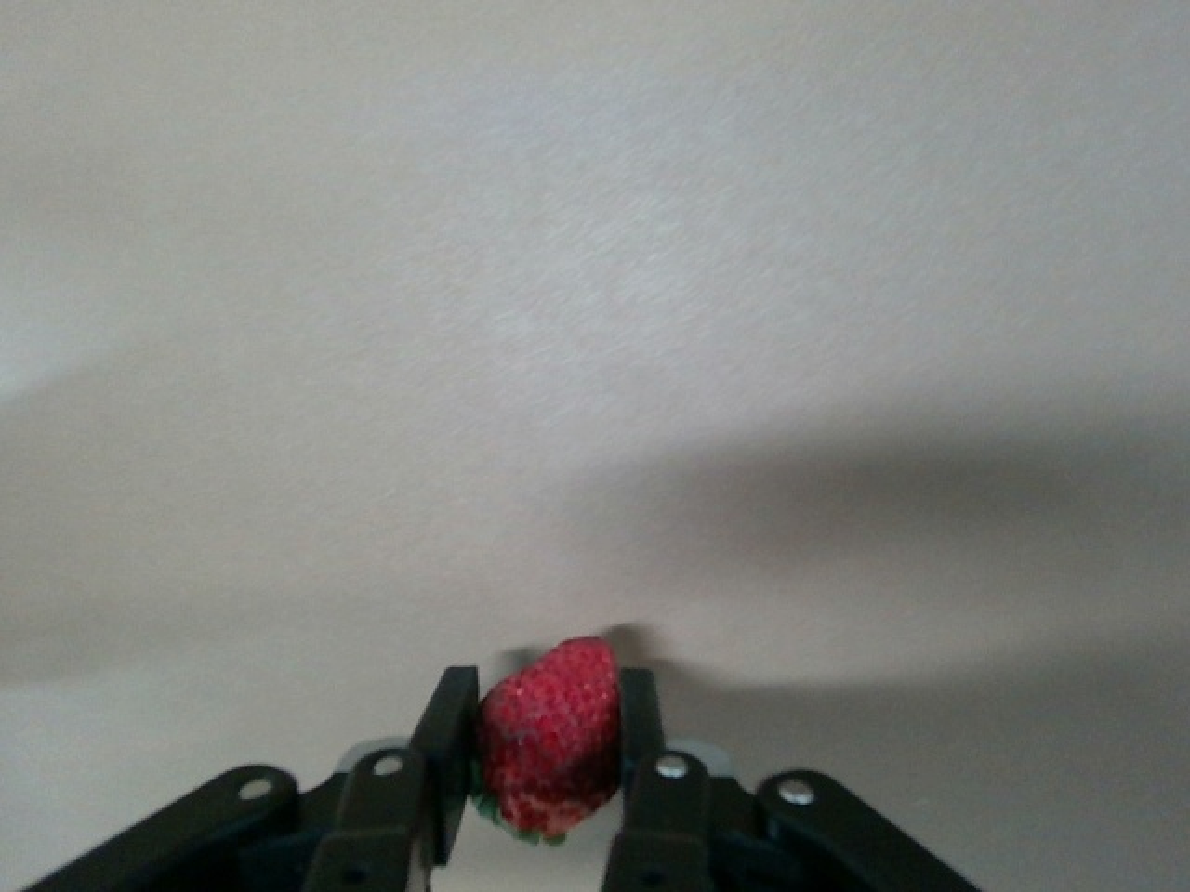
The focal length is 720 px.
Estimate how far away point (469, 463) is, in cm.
16.8
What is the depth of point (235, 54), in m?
0.173
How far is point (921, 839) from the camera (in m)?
0.151
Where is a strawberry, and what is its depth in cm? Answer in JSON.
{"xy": [547, 738], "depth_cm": 13.2}
